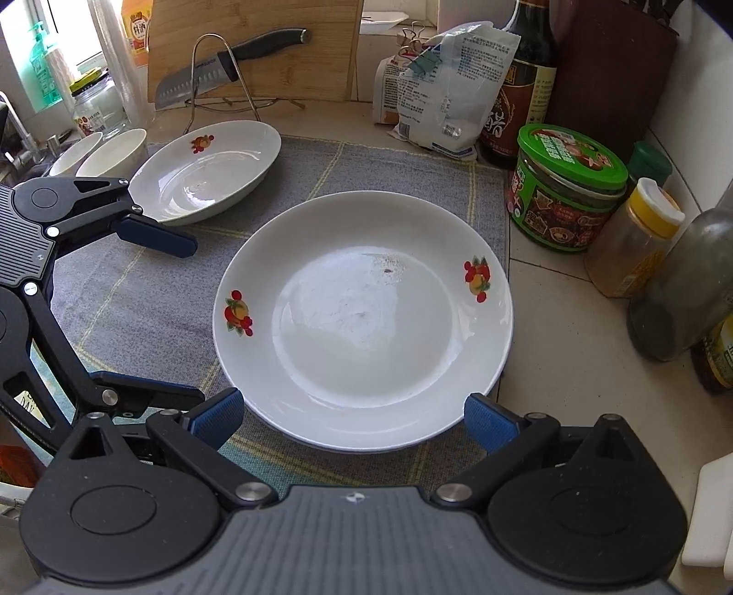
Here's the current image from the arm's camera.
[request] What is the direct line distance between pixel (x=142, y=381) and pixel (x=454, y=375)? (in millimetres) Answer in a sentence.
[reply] Between pixel (x=142, y=381) and pixel (x=454, y=375), the distance is 156mm.
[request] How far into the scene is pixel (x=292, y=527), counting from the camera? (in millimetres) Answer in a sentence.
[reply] Relative to the camera, pixel (x=292, y=527) sits at a depth of 46mm.
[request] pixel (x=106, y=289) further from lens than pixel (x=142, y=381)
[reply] yes
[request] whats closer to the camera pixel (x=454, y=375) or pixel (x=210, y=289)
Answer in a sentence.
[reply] Looking at pixel (x=454, y=375) and pixel (x=210, y=289), the camera sits closer to pixel (x=454, y=375).
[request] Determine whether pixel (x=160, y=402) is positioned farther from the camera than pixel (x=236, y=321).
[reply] no
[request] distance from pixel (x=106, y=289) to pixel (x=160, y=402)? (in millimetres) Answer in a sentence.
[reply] Measured in 3D, the distance from pixel (x=106, y=289) to pixel (x=160, y=402) is 216mm.
